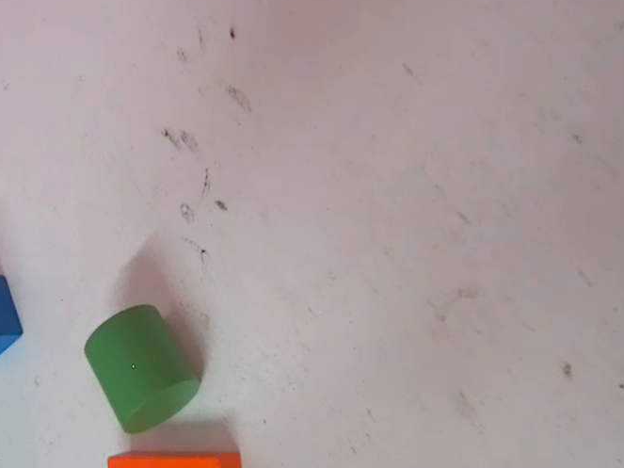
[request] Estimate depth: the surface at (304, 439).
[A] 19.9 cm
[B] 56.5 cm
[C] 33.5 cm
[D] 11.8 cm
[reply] A
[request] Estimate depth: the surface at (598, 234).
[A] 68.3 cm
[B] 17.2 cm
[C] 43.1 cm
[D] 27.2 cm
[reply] B
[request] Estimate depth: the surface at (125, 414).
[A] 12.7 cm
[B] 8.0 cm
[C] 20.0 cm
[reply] C
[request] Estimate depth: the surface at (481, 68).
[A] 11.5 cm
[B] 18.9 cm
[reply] B
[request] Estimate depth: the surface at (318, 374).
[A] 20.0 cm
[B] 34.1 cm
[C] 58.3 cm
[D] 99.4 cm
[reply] A
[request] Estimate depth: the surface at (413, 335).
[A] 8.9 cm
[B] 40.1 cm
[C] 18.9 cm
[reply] C
